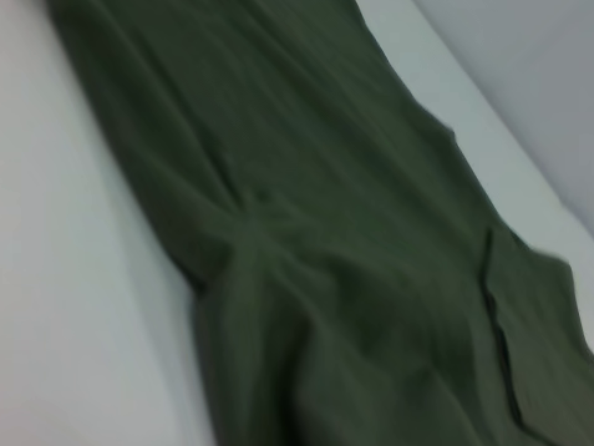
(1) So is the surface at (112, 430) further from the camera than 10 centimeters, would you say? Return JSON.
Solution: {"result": true}
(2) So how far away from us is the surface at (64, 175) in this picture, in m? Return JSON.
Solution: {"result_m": 0.283}
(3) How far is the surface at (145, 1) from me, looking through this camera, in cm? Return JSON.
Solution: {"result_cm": 44.3}
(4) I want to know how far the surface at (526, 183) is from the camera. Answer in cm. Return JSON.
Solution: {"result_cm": 88.6}
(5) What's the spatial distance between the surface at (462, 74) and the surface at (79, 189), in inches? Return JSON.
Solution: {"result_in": 34.0}
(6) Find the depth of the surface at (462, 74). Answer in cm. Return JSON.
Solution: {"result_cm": 106.5}
